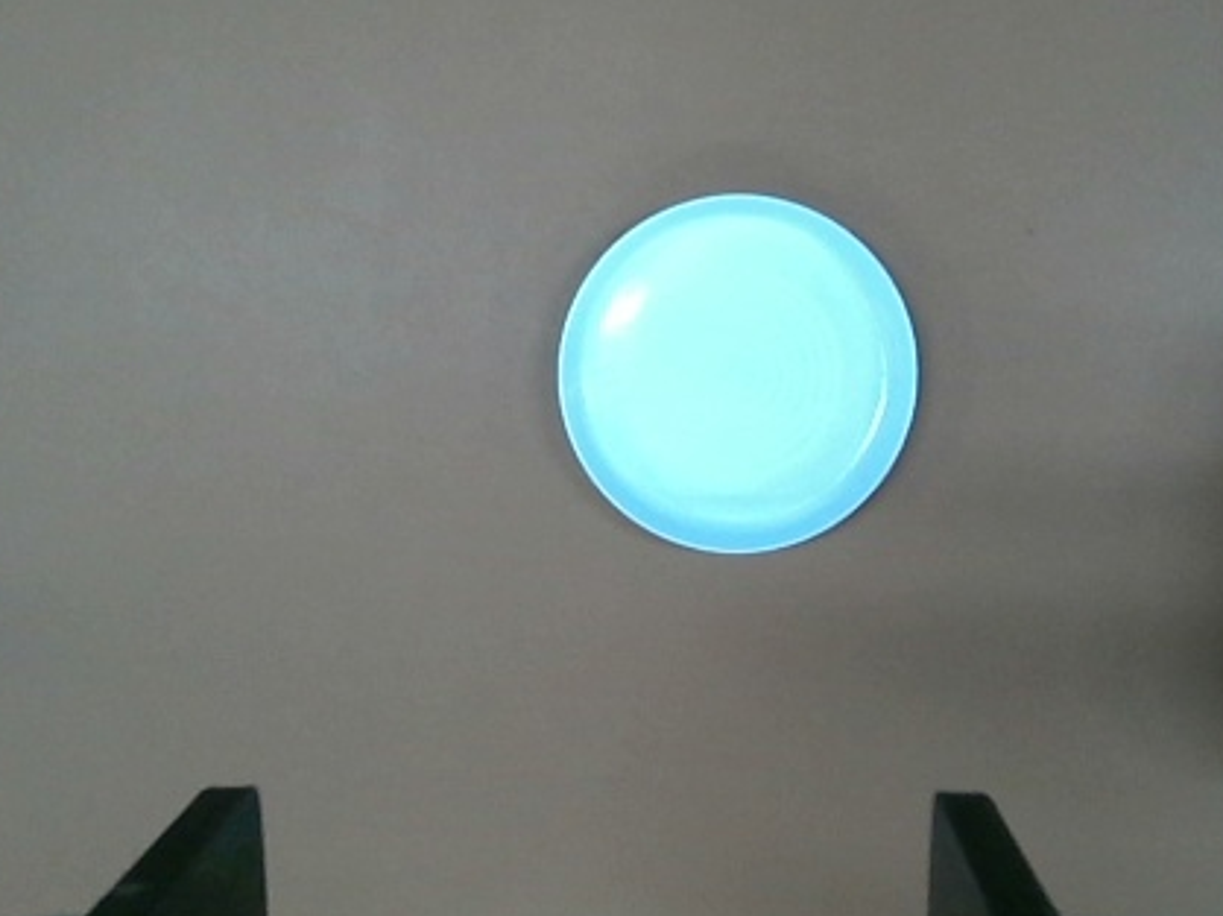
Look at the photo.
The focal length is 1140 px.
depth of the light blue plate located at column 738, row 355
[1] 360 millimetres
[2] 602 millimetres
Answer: [2]
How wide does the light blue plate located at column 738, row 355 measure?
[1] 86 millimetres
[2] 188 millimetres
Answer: [2]
